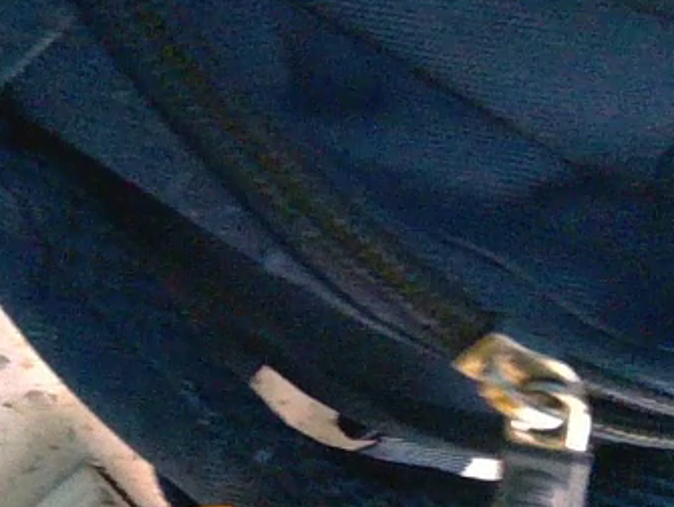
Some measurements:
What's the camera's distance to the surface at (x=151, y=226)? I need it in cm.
9.7

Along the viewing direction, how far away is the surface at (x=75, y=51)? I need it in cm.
8.2

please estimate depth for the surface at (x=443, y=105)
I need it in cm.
9.9

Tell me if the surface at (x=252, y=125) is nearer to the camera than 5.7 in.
Yes

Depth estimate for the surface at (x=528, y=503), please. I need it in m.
0.095

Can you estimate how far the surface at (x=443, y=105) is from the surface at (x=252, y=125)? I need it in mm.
30

